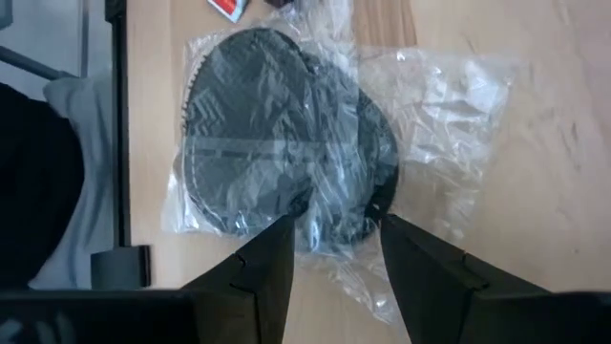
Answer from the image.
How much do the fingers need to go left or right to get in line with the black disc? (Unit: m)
left 0.017

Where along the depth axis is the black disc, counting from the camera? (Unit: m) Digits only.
0.129

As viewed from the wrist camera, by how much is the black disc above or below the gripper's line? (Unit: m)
up 0.022

